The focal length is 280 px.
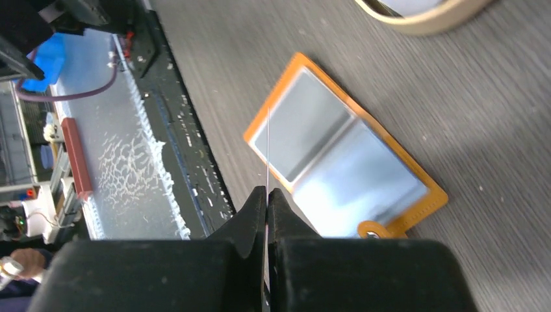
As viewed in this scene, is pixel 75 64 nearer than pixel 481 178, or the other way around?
pixel 481 178

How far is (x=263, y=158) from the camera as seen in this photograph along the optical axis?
0.885ft

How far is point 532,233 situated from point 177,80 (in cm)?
38.8

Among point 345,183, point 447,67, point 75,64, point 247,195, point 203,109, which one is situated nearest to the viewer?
point 447,67

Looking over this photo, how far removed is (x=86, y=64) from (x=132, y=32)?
264 millimetres

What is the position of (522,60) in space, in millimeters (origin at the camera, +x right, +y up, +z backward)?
(137, 55, -153)

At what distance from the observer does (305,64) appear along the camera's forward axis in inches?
8.95

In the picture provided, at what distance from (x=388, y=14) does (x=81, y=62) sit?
0.701 m

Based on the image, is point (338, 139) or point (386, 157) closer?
point (386, 157)

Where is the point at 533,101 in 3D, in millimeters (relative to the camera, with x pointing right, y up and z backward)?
(142, 32, -152)

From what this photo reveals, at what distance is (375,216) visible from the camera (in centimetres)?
20.7

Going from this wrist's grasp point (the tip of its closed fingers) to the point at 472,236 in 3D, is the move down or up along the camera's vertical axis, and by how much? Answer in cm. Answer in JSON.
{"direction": "down", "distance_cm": 3.1}

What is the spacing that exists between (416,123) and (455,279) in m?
0.182

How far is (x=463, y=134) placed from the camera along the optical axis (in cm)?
17.4

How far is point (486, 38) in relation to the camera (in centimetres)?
16.2

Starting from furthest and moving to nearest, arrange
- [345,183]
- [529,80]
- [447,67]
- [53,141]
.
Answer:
[53,141] > [345,183] > [447,67] > [529,80]

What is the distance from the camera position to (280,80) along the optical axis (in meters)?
0.244

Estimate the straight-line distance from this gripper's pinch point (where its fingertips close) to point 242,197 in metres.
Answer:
0.174

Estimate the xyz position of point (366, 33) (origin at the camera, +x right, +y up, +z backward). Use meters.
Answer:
(0.070, 0.094, -0.208)

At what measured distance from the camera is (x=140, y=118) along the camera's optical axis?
462mm

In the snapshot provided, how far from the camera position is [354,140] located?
0.212 m

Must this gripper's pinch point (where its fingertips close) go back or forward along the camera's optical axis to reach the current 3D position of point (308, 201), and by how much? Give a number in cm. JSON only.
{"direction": "forward", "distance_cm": 9.6}

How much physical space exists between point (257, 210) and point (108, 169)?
0.583m

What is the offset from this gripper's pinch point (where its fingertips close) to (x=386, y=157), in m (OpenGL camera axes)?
(0.083, 0.019, -0.047)

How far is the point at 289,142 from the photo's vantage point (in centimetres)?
24.8

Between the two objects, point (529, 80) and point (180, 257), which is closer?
point (180, 257)

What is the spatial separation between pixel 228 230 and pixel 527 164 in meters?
0.172
